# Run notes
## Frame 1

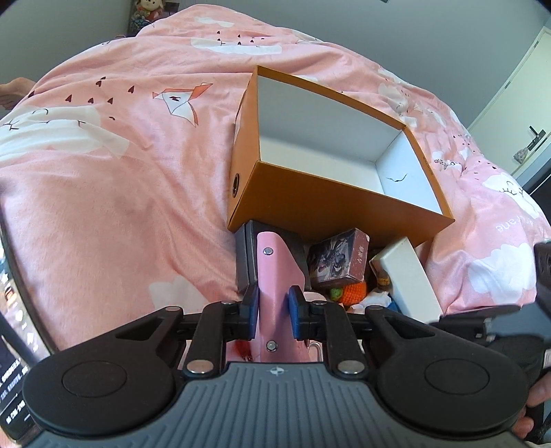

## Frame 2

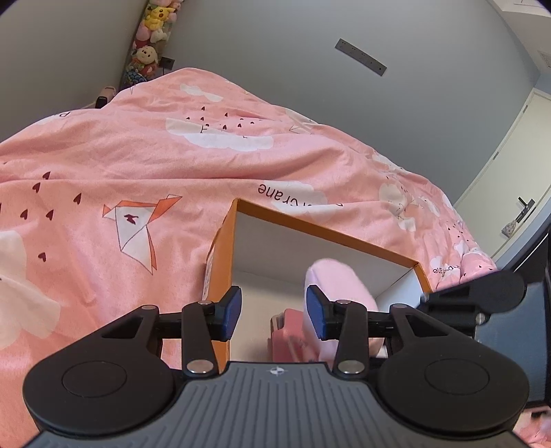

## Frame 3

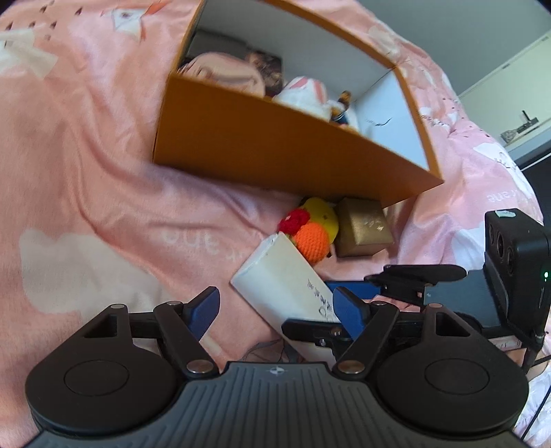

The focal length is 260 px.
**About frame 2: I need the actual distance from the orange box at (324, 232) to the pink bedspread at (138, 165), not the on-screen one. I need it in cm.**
Approx. 27.7 cm

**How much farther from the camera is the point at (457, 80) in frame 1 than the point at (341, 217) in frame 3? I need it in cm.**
135.5 cm

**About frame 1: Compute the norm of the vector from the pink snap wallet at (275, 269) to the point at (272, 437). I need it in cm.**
Approx. 11.7 cm

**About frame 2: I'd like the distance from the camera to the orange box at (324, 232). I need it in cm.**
Approx. 29.2 cm

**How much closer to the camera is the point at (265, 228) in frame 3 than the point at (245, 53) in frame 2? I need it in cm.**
130.9 cm

